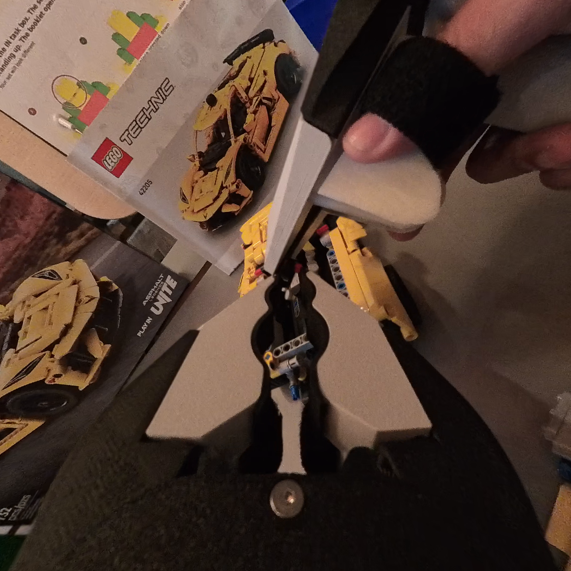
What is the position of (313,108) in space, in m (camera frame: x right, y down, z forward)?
(0.009, -0.056, 0.094)

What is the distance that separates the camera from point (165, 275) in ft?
1.321

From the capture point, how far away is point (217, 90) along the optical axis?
1.012 feet

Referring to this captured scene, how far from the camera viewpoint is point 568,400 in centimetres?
11.4

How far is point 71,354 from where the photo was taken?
35.7 centimetres

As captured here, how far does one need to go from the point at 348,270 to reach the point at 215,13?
298mm

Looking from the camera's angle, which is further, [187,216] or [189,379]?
[187,216]

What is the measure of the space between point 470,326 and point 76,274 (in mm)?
401

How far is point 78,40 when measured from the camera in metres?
0.301

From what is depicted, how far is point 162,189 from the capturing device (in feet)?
0.999

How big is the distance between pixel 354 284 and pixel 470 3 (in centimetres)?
11.9

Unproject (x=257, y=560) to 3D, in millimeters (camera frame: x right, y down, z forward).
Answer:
(-4, 41, 41)

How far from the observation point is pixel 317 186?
0.352 ft

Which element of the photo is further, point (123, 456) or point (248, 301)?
point (248, 301)

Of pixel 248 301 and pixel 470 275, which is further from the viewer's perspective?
pixel 470 275

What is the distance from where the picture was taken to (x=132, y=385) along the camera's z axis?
7.5 cm

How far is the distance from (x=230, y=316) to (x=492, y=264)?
0.170m
